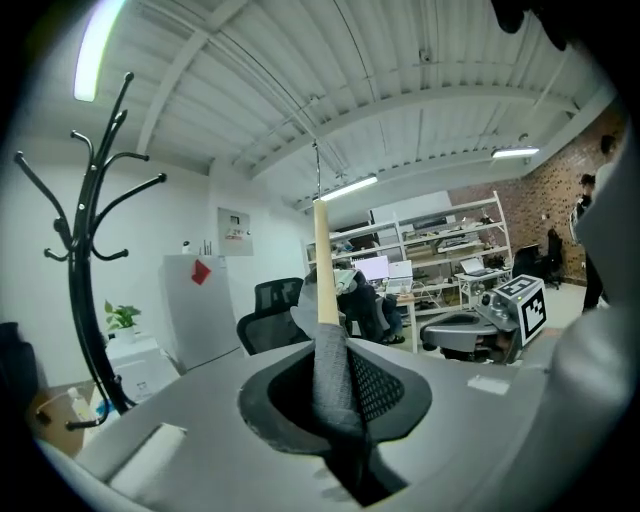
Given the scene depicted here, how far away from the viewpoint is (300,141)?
4.988 ft

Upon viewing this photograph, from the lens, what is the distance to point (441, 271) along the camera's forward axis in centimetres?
234.5

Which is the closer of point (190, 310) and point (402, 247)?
point (190, 310)

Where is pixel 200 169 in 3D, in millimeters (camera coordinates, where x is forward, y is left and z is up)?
(1434, 1571, 1137)

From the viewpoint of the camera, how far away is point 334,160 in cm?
207.9

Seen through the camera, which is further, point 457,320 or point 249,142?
point 249,142

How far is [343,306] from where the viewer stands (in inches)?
60.46

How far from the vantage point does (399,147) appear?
1.87m

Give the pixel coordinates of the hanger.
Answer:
[323, 270]

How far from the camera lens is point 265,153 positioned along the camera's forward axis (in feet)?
5.56

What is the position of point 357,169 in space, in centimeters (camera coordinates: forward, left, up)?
(241.5, -59.8, 158.4)

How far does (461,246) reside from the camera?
1.90 metres

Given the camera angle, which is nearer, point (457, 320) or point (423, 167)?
point (457, 320)

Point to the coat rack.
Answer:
[85, 300]

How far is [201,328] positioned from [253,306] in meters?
0.83

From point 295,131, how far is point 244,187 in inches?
39.35

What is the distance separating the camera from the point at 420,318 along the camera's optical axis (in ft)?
7.44

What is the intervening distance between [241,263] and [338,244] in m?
2.22

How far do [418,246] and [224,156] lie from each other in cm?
317.8
